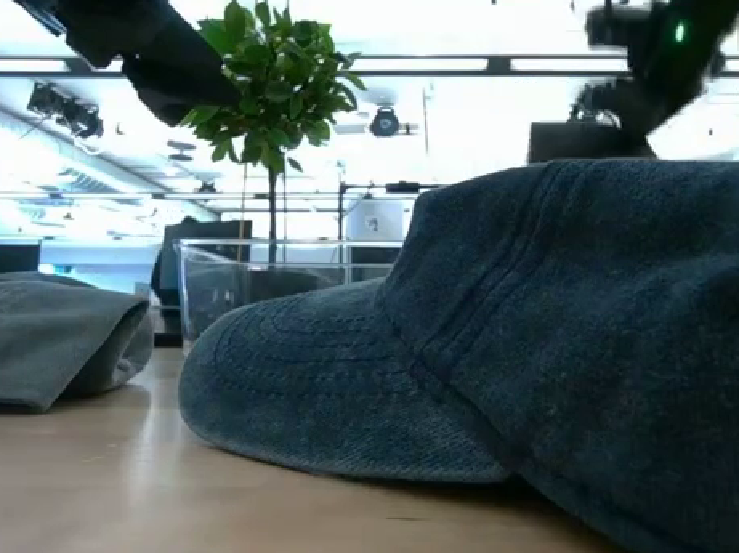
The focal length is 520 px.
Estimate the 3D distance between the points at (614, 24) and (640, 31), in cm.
2.3
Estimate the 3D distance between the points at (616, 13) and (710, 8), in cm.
7.5
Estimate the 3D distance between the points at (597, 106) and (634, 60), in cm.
6.8
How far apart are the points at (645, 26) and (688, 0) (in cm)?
3.9
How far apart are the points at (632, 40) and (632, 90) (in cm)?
6.7
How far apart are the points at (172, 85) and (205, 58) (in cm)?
5.9
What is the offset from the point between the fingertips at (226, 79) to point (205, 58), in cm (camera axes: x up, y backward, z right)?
0.4, 2.1, -0.3
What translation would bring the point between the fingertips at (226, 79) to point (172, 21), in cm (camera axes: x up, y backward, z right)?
2.4, 2.4, -2.1
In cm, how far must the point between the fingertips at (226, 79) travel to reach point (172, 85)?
5.0
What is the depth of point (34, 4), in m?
0.319
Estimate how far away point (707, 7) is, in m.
0.405
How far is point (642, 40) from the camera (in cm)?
44.9
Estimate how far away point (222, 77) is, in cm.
33.9
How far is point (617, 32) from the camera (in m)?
0.453
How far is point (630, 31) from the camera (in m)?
0.454
